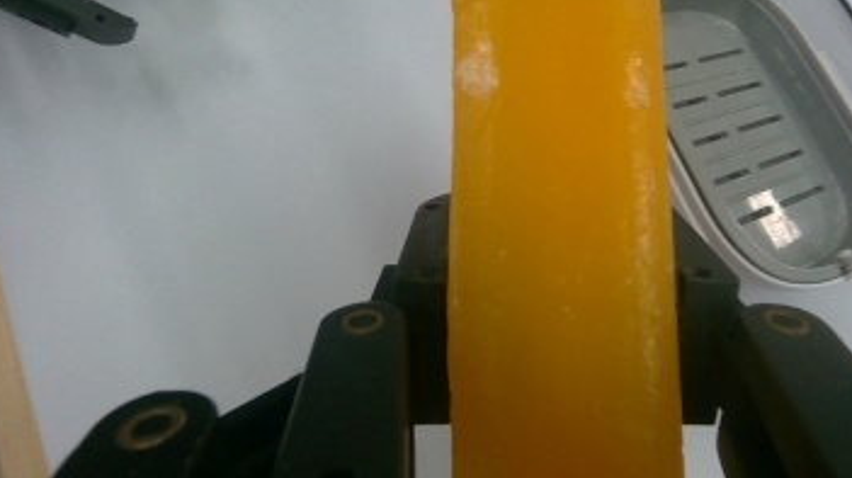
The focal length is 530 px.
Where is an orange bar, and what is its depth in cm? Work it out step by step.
Pixel: (561, 217)
Edge pixels: (449, 209), (668, 203)
Apparent span = √((668 - 449)² + (209 - 203)²) = 219 px
True span ≈ 3.0 cm
Distance = focal length · true span / apparent span = 530 · 3.0 / 219 = 7.3 cm
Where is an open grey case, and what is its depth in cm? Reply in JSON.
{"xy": [790, 122], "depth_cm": 21.6}
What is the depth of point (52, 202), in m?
0.233
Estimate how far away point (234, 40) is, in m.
0.254
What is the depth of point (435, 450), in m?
0.207
